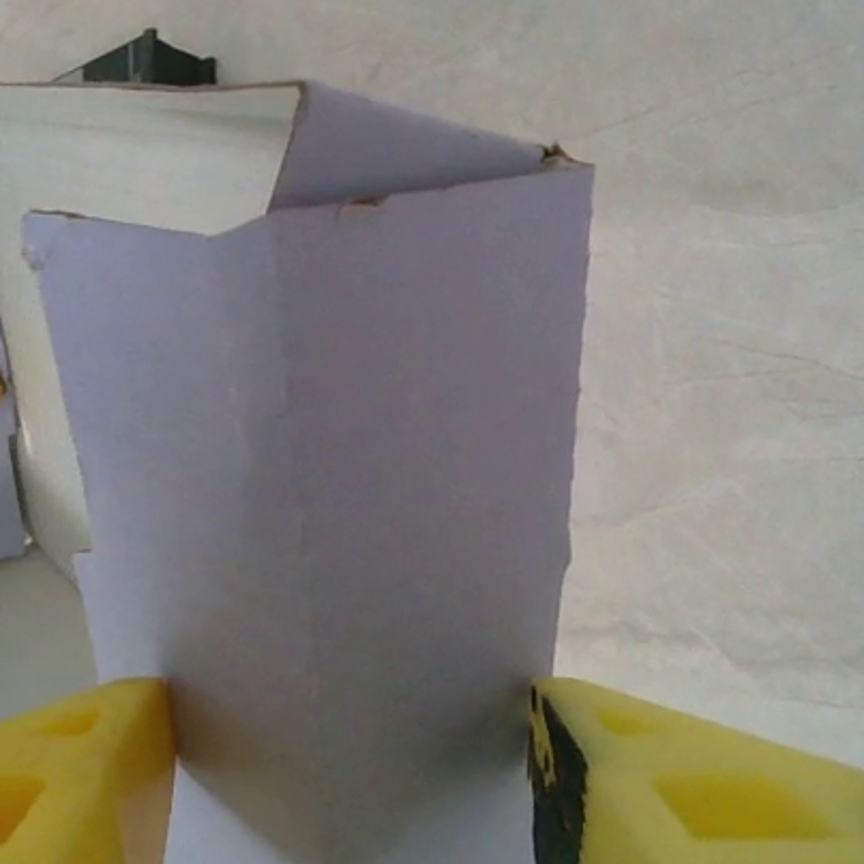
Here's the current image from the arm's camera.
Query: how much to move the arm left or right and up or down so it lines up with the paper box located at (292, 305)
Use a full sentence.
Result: Centering the claw on the paper box located at (292, 305) means moving it 0.4 centimeters left and 5.1 centimeters up.
